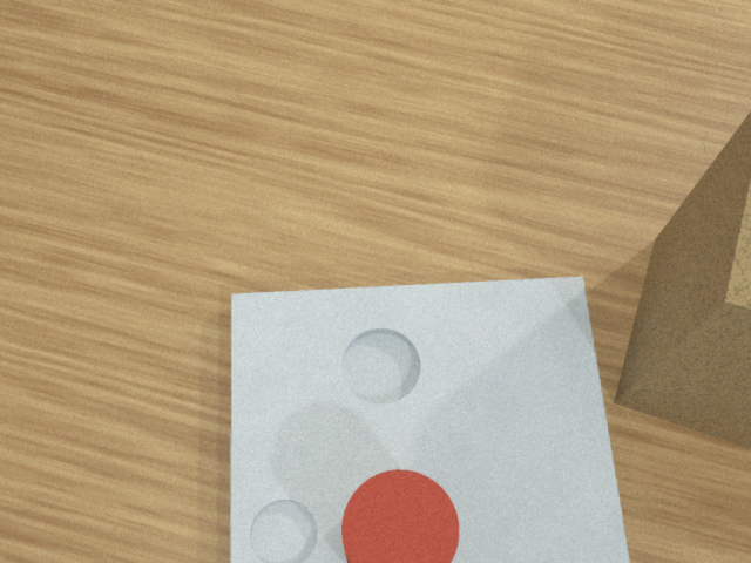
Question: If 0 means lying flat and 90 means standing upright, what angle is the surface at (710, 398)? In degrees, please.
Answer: 90

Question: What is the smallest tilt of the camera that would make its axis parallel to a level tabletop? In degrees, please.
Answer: 68

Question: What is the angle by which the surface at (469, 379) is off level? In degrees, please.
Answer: 0

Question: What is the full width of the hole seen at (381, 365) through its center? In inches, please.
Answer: 1.1

